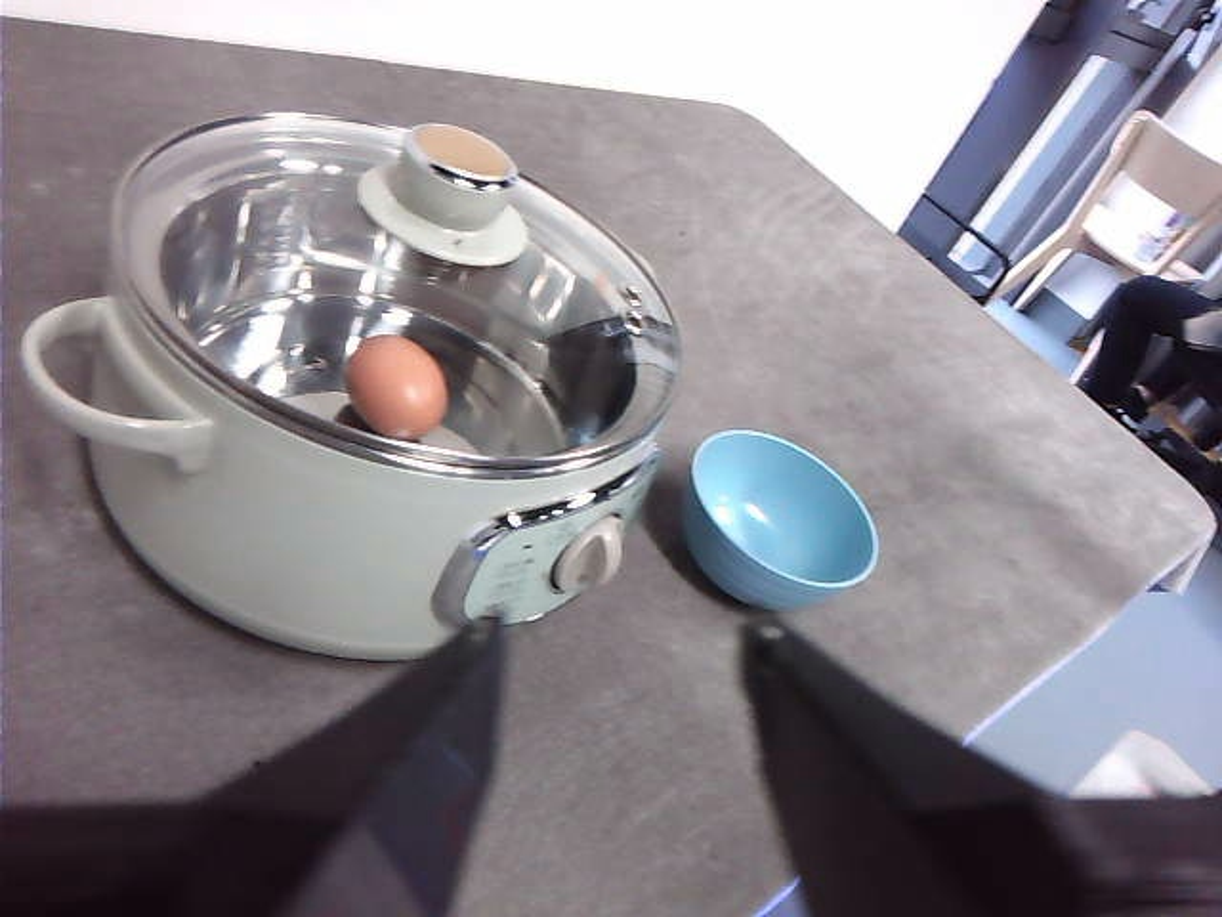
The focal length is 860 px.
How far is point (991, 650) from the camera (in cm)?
56.1
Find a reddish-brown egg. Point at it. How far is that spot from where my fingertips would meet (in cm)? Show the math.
Where the fingertips would meet: pixel (624, 635), depth: about 13.3 cm
Reddish-brown egg: pixel (398, 384), depth: about 39.0 cm
Forward = object depth - fingertip depth = 39.0 - 13.3 = 25.7 cm
Right of the fingertips: about -10.2 cm
Down from the fingertips: about -6.1 cm
Straight-line distance = sqrt(forward^2 + right^2 + down^2) = sqrt(25.7^2 + (-10.2)^2 + (-6.1)^2) = 28.3 cm
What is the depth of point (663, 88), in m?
1.076
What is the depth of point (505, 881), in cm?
34.1
